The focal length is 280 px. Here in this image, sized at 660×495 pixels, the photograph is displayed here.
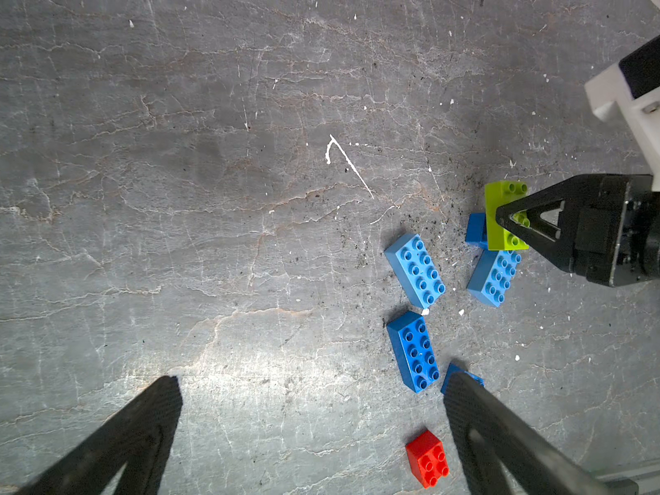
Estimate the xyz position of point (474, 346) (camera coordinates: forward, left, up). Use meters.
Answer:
(0.336, -0.166, -0.106)

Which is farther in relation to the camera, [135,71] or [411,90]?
[411,90]

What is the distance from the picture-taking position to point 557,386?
0.40m

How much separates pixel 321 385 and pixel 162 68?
0.28 m

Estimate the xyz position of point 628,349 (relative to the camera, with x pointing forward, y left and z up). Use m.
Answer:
(0.475, -0.468, -0.149)

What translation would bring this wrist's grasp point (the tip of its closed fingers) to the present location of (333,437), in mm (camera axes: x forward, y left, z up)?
(168, -8, -118)

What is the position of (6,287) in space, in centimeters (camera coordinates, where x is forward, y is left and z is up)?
(16.4, 20.7, -2.4)

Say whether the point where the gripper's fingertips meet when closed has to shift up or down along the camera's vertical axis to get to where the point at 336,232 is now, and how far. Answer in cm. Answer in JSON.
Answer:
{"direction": "up", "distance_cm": 6.1}

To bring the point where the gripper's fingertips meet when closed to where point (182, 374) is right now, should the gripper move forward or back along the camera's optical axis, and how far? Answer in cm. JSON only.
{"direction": "forward", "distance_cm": 11.3}

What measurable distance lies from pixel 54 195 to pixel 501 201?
36.3cm

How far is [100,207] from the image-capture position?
0.597 feet

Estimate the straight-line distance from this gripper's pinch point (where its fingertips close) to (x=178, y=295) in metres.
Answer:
0.15

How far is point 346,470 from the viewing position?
0.893 feet

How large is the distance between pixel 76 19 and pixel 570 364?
63.3cm

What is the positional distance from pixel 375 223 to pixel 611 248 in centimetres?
16.0

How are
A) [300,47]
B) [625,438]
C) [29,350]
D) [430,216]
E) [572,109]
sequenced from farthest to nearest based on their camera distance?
[625,438] > [572,109] > [430,216] > [300,47] > [29,350]

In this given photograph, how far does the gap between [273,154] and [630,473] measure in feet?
2.35

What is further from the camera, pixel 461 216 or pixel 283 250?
pixel 461 216

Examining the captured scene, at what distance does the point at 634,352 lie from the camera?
1.588ft

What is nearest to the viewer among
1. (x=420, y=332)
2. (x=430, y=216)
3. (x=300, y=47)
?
(x=300, y=47)

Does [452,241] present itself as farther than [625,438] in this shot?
No

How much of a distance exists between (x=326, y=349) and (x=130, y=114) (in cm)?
23.7

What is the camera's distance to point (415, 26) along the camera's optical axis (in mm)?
285

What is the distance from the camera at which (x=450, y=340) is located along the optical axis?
320mm

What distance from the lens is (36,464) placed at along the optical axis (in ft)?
0.58

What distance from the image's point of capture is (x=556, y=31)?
0.38 metres

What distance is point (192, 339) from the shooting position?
0.693 feet
